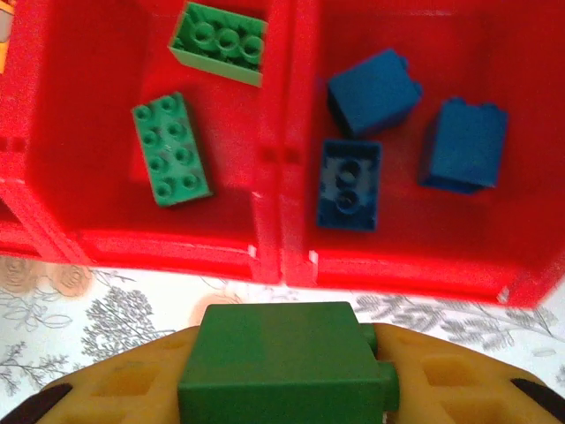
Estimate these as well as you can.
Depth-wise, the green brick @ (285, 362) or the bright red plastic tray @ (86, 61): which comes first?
green brick
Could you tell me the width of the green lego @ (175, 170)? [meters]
0.031
